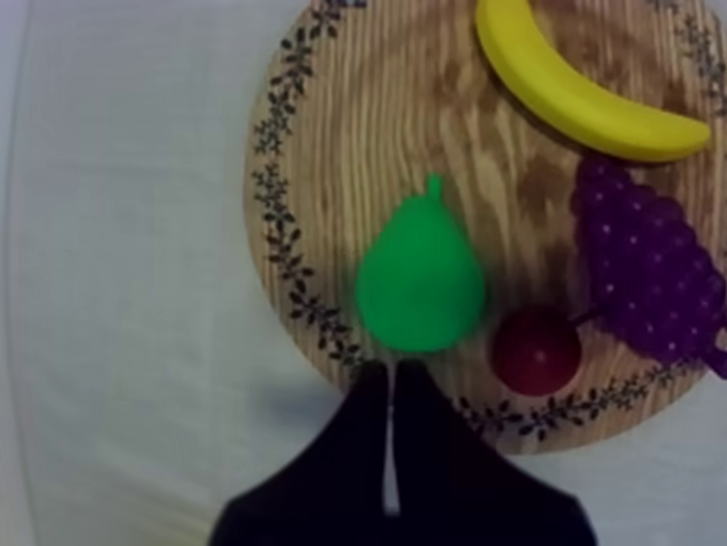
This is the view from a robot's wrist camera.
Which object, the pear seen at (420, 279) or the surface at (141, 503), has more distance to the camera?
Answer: The surface at (141, 503).
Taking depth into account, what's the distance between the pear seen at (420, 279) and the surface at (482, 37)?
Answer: 13.9 cm.
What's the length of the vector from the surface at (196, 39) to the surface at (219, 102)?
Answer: 5.1 cm.
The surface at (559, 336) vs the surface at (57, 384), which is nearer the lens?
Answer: The surface at (559, 336).
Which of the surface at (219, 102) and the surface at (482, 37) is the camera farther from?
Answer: The surface at (219, 102).
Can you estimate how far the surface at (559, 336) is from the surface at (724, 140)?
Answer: 15.7 cm.
